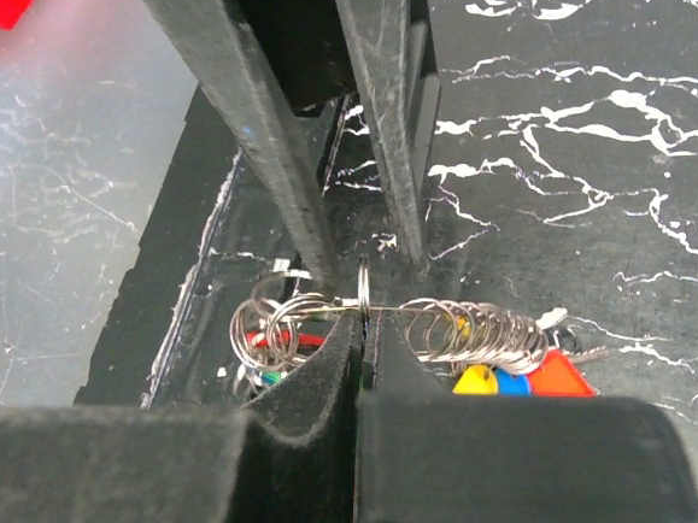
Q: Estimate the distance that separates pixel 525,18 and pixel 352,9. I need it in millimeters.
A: 287 millimeters
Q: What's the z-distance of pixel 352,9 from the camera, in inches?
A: 4.8 inches
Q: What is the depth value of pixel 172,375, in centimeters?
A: 33.3 centimeters
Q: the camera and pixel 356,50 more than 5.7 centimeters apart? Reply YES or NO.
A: YES
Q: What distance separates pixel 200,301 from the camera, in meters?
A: 0.347 meters
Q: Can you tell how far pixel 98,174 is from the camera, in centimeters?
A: 42.1 centimeters
